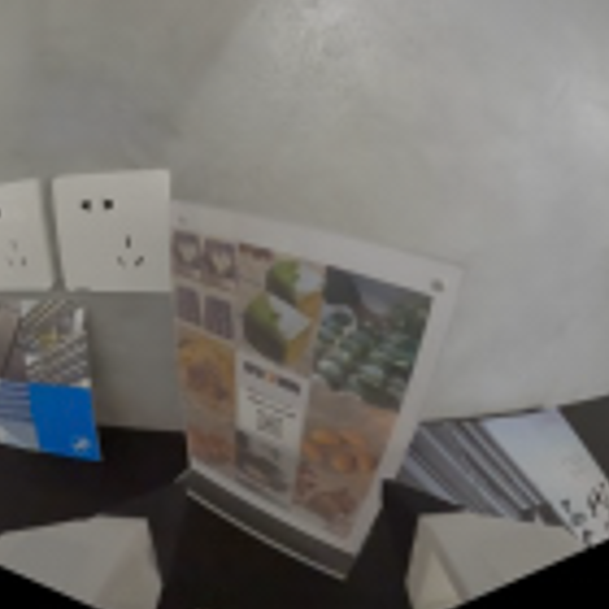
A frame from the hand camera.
Point to the standing sign. Don't guess: give "absent" if it isn't shown.
=> (x=302, y=389)
Is the spot at pixel (x=337, y=263) in front of the dark tabletop at (x=115, y=493), as seen from the camera? Don't guess: give "absent" if it isn't shown.
=> Yes
What's the camera's distance to the spot at pixel (x=141, y=432) (inches)?
=> 12.2 inches
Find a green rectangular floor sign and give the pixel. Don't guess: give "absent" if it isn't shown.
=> absent
